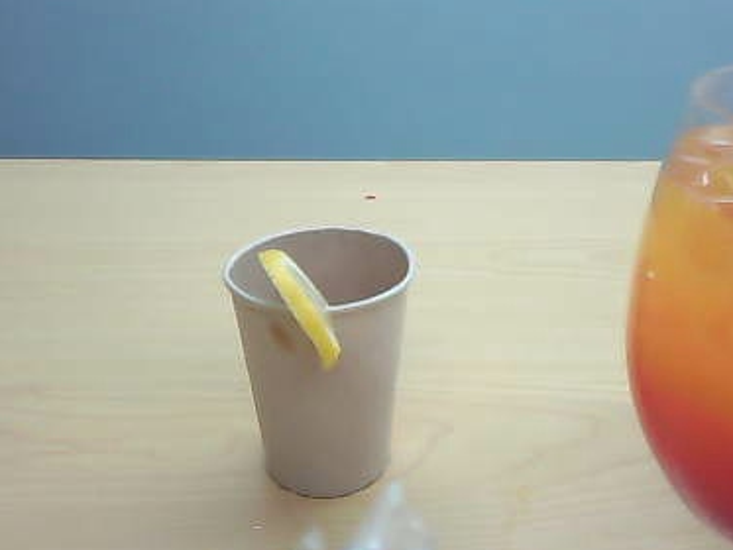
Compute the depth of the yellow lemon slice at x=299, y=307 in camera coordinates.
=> 304 mm
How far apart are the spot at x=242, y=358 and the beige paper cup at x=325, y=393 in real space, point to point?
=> 136 mm
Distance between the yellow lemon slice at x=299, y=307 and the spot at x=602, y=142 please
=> 496 mm
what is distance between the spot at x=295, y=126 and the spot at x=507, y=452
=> 413 mm
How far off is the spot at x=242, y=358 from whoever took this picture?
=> 469 mm
